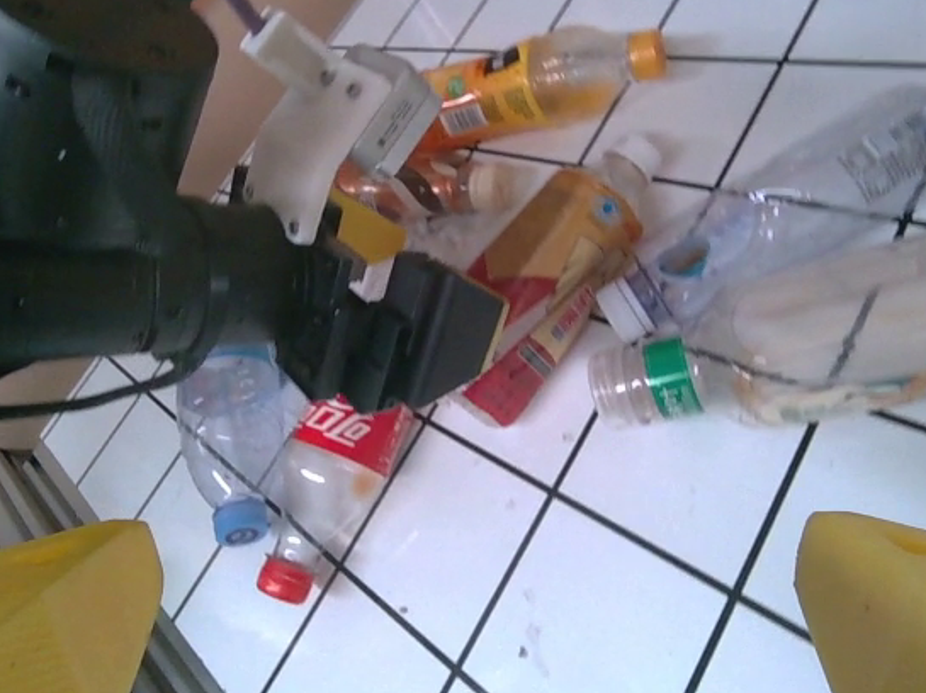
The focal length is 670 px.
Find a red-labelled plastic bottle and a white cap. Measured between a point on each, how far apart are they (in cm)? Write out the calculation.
Red-labelled plastic bottle: at (338, 457), depth ≈ 37.2 cm
White cap: at (619, 304), depth ≈ 34.2 cm
Difference across the image ≈ 17.1 cm
Depth difference = 37.2 - 34.2 = 3.0 cm
Straight-line distance = √(difference across the image² + depth difference²) = √(17.1² + 3.0²) = 17.4 cm
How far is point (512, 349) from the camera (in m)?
0.35
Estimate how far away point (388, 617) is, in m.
0.37
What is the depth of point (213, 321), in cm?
23.4
